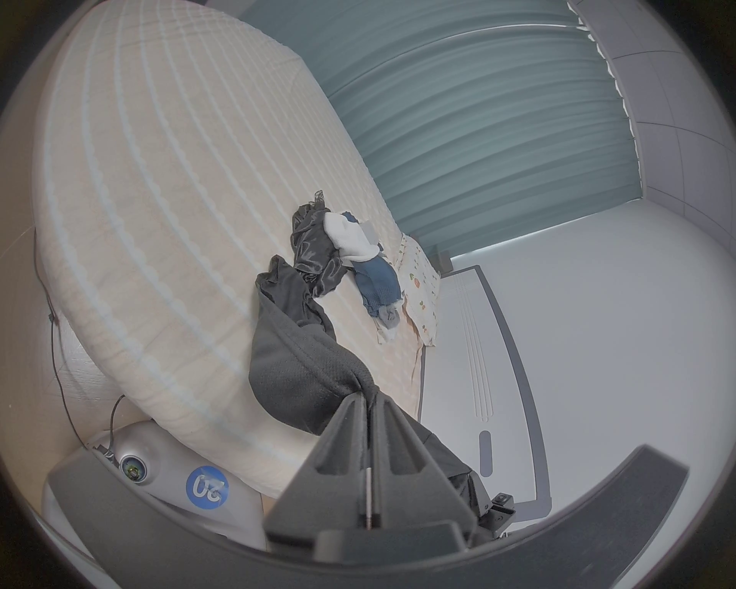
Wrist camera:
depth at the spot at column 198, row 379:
8 inches.
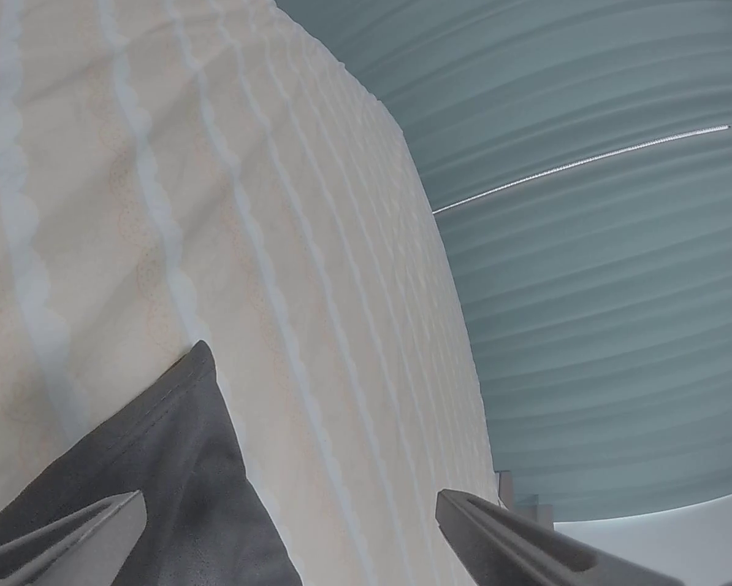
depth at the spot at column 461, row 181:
52 inches.
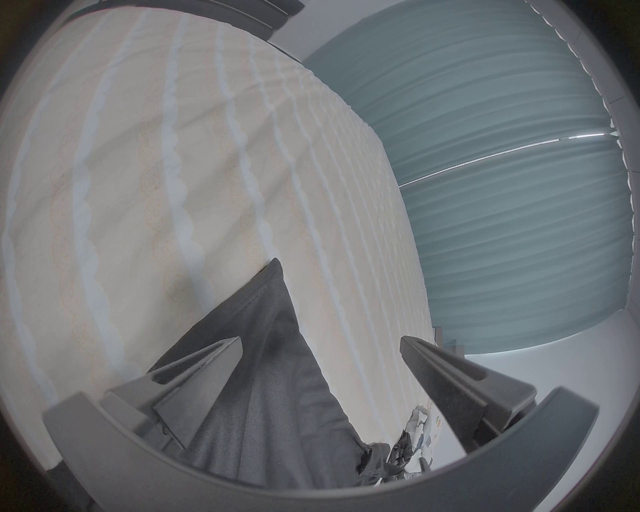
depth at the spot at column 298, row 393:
6 inches.
